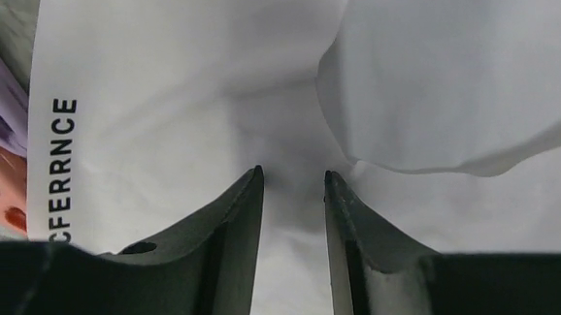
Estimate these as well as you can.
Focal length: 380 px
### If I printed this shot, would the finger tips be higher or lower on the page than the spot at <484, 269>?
higher

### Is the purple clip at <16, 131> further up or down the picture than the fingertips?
up

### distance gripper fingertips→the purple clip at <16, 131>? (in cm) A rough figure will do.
roughly 11 centimetres

